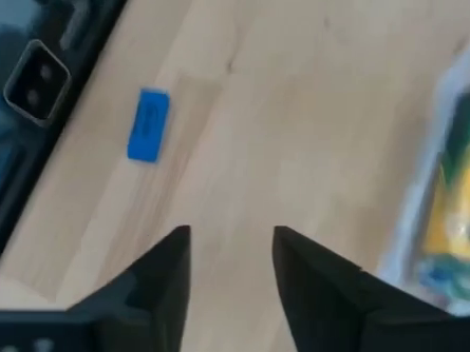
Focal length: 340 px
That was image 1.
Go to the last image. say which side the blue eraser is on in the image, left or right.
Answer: left
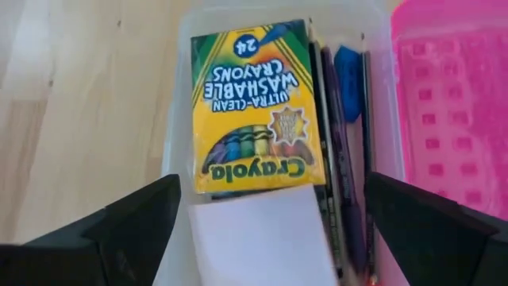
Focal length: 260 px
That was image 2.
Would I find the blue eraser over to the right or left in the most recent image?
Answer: right
